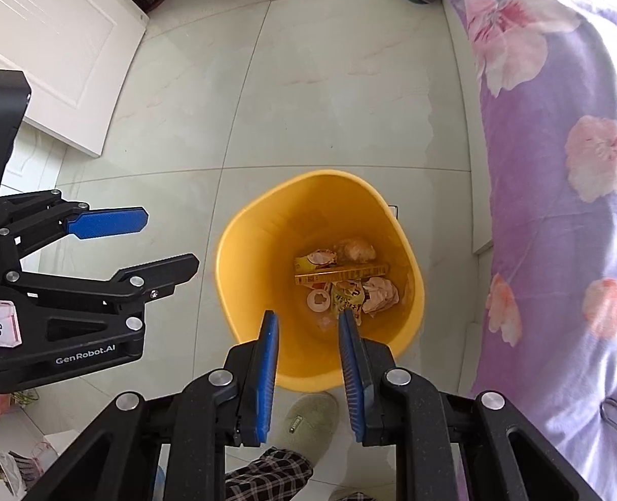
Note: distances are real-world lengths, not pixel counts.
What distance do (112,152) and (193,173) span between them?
1.632ft

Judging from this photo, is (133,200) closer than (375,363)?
No

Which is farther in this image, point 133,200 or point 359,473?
point 133,200

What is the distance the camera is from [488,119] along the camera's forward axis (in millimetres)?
289

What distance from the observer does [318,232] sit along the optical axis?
1.619ft

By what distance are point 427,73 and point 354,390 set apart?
893 mm

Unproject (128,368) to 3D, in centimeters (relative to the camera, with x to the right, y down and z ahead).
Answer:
(-58.2, 38.5, 83.5)

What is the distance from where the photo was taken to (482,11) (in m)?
0.263

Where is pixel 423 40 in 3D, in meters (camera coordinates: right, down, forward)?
(0.349, -0.635, 0.744)

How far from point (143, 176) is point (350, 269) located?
0.819 meters

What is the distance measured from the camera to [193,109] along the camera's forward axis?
93.0cm

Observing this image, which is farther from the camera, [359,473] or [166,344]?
[166,344]

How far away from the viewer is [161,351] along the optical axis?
805mm

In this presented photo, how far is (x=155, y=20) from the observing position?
1188mm

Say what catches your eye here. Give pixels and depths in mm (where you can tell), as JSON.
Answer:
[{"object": "lid", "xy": [318, 300], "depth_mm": 532}, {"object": "gold box", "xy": [342, 270], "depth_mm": 506}, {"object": "white door", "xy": [33, 34]}]

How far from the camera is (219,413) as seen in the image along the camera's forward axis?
2.80 inches

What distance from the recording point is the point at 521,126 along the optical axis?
0.230m

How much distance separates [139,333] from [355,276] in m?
0.428
